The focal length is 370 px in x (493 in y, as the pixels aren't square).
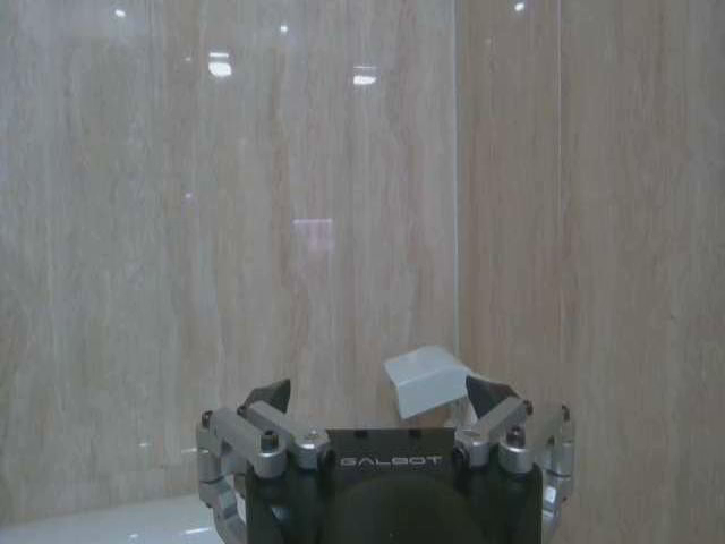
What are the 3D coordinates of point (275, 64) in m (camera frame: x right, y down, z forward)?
(-0.144, -0.256, 0.585)

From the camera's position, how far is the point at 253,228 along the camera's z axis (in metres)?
0.573

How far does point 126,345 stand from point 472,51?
632 mm

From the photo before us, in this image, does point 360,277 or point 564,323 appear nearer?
point 564,323

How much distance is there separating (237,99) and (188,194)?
0.434 feet

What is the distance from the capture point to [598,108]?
1.184 feet

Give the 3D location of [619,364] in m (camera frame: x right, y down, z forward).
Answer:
(0.232, 0.058, 0.338)

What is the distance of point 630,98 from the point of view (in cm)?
32.9

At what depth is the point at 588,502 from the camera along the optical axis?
1.229ft

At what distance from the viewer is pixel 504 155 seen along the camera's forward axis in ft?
1.679

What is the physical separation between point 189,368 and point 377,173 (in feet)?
1.228

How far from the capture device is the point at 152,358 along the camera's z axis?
21.53 inches

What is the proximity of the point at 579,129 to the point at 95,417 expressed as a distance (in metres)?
0.687

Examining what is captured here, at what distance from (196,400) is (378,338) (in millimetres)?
292

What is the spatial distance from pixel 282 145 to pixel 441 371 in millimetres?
353

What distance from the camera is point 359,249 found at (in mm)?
609

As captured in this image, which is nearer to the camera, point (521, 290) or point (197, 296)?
point (521, 290)

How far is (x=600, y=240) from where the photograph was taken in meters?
0.357

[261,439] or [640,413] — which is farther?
[640,413]

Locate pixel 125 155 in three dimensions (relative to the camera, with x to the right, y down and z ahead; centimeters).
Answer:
(-35.1, -13.5, 53.4)

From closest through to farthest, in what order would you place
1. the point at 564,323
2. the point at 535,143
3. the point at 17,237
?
the point at 564,323, the point at 535,143, the point at 17,237

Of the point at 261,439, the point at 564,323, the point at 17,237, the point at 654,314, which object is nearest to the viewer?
the point at 261,439

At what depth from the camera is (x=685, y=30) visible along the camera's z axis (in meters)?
0.285
